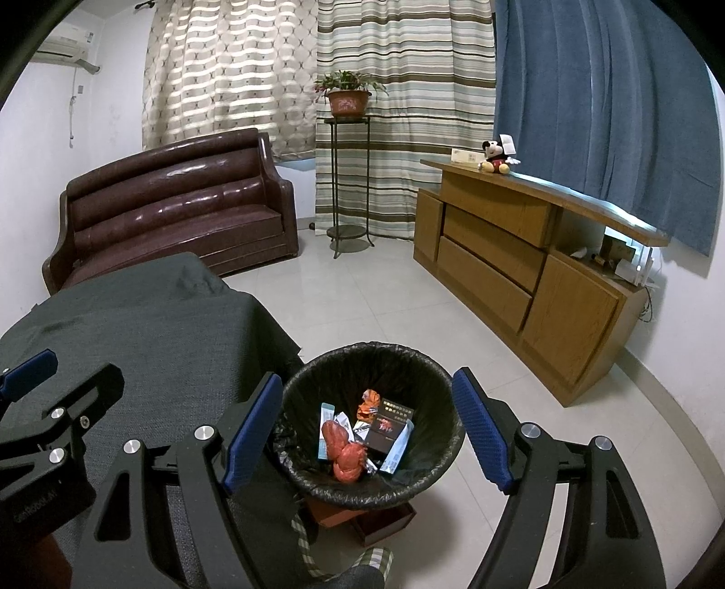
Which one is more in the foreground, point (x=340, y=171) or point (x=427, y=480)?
point (x=427, y=480)
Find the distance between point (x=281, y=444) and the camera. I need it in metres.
0.28
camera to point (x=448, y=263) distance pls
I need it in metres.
1.42
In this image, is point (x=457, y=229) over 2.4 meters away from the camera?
no
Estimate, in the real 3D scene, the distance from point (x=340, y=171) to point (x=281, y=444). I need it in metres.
2.00
